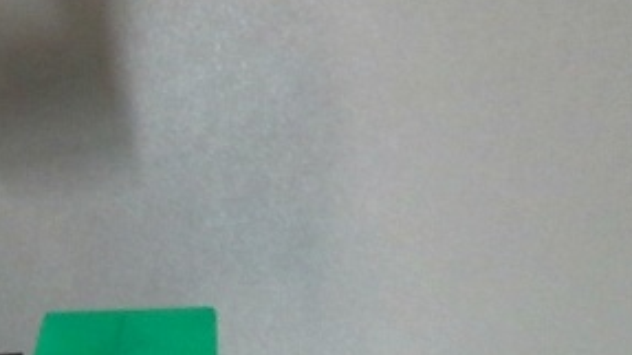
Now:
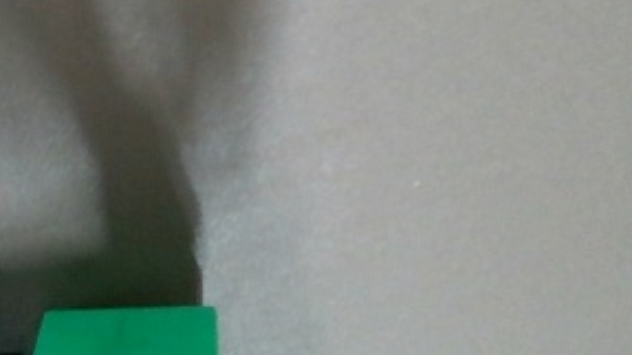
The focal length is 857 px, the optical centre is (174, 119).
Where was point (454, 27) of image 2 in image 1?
[295, 293]
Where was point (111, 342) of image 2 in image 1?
moved
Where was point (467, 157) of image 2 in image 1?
out of view
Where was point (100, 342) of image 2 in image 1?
moved
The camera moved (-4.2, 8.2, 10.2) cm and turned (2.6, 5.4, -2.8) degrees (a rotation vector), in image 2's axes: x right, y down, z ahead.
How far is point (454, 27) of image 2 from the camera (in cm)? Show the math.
Same point in image 1: (295, 293)
Lens distortion: small
Without the rotation = (295, 293) rotated by (-2.6, -5.4, 2.8) degrees = (205, 336)
Parallax in y = 336 - 27 = 309 px
Pixels from centre = 336 - 119 = 217 px
Depth = (focal length * move down - pixels from centre * move ahead) / parallax = (857 * 8.2 - 217 * 10.2) / 309 = (7027.4 - 2213.4) / 309 = 4814 / 309 = 15.6 cm
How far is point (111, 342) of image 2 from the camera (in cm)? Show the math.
Same point in image 1: it moved, so can't triangulate
Depth by eye ~ 15.2 cm
